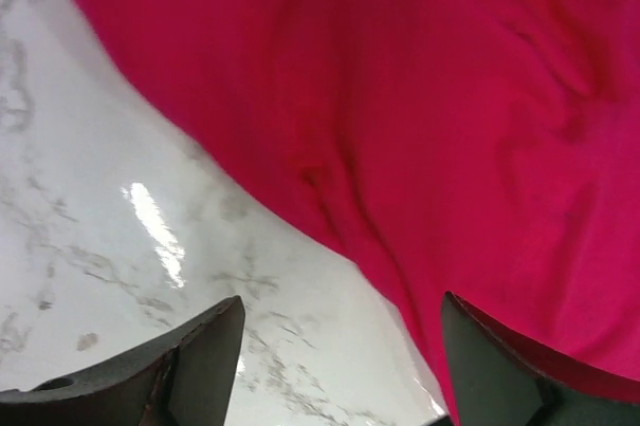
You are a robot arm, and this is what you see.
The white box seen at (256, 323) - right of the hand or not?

There isn't a white box in this view.

